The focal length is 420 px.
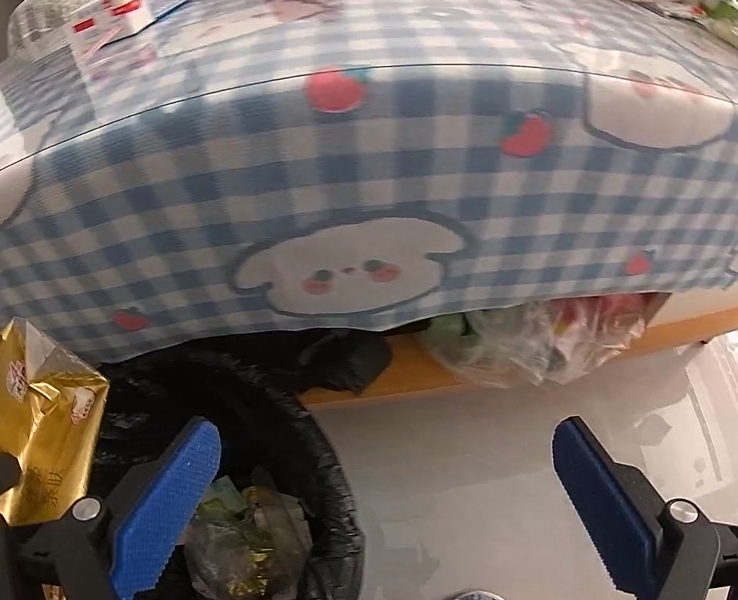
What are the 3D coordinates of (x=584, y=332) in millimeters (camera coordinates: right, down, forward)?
(200, 29, 350)

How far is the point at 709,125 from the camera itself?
0.144 metres

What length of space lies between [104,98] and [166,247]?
8.6 cm

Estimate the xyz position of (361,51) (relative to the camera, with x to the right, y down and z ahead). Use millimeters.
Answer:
(-4, -102, 149)

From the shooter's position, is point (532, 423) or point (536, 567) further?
point (532, 423)

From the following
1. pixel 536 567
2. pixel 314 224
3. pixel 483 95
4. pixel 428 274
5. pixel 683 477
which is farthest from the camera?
pixel 683 477

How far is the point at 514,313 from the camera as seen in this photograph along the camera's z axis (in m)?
0.318

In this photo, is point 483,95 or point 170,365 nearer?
point 483,95

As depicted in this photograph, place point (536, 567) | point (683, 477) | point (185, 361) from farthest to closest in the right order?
point (683, 477) > point (536, 567) > point (185, 361)

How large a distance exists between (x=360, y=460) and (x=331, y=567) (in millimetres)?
298

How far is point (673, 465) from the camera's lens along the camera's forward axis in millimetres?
462

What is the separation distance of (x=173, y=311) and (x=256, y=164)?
0.391 feet

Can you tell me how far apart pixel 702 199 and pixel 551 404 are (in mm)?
411

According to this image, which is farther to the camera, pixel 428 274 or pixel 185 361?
pixel 185 361

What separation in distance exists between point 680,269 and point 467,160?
0.207 m

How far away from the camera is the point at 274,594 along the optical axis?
1.103 feet

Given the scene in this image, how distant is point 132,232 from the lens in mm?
176

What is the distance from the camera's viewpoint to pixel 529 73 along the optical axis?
0.138 m

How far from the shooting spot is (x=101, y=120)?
0.464 ft

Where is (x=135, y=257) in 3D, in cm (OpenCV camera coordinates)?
(-12.0, -2.2, 18.9)

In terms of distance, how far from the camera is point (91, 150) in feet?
0.452

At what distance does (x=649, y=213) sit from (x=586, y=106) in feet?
0.305

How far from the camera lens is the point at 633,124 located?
5.84 inches
